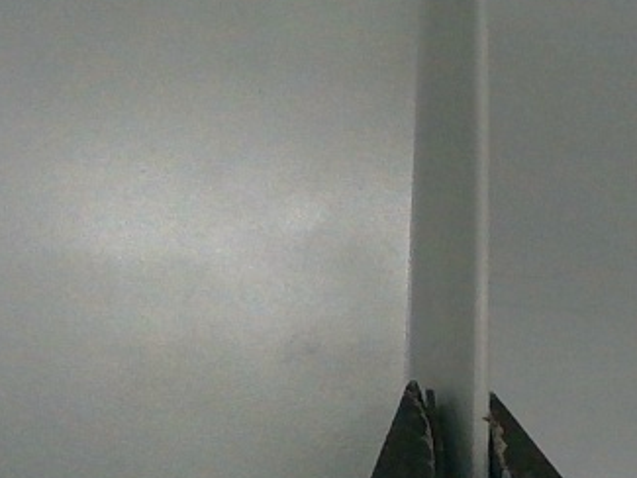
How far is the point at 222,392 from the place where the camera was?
0.11 meters

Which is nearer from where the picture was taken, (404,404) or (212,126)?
(404,404)

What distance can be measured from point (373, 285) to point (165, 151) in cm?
3.8

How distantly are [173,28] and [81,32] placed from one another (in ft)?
0.05

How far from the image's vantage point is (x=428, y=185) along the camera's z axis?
0.372ft

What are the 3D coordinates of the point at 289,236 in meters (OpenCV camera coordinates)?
(-0.004, 0.000, 0.114)

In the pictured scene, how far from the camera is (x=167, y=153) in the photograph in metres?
0.12

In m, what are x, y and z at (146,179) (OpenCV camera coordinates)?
(-0.026, -0.009, 0.120)

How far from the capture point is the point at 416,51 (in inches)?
4.88

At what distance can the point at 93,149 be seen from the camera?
0.12m

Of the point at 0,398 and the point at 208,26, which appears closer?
the point at 0,398

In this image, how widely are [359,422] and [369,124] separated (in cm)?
4.5

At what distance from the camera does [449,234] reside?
103 millimetres

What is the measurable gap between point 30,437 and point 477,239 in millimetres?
65

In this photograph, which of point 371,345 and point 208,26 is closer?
point 371,345

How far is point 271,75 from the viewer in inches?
4.93

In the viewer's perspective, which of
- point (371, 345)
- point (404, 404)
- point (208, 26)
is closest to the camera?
point (404, 404)

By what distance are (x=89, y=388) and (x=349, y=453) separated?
0.04 m

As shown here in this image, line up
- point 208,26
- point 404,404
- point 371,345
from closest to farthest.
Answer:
point 404,404 < point 371,345 < point 208,26

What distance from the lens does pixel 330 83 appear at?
12.4cm

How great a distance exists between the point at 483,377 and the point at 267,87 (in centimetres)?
5.9

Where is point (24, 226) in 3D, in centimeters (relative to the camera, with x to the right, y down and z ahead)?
(-4.3, -0.2, 11.9)

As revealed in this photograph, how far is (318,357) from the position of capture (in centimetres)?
10.8
